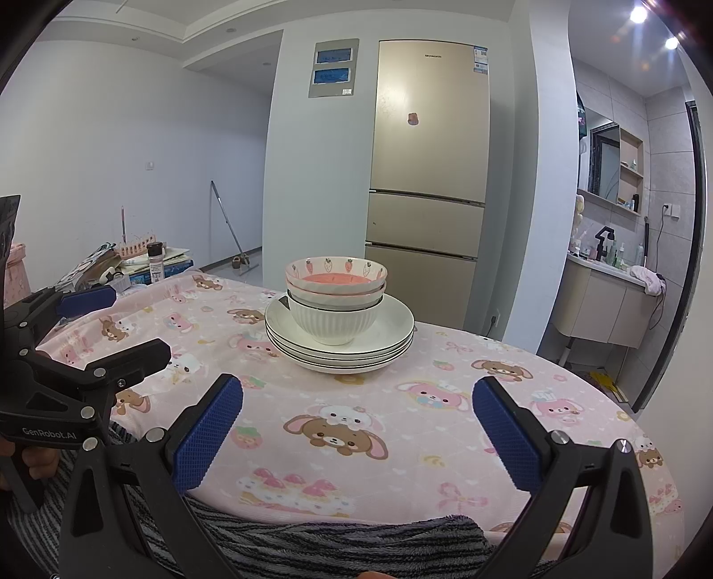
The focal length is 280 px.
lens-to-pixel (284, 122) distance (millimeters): 1627
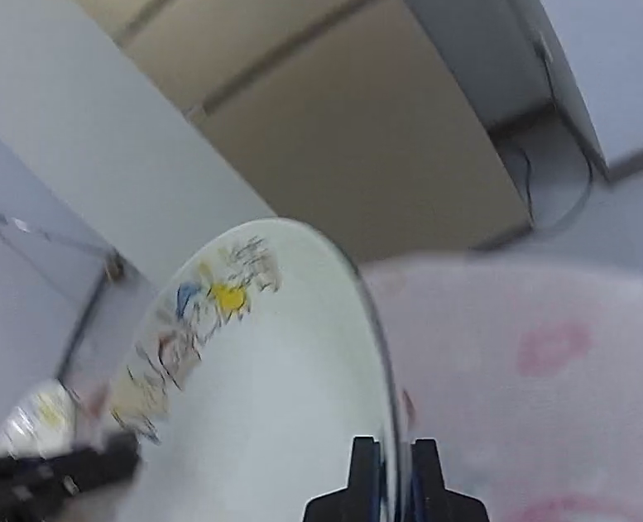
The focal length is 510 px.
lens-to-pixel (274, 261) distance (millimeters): 195
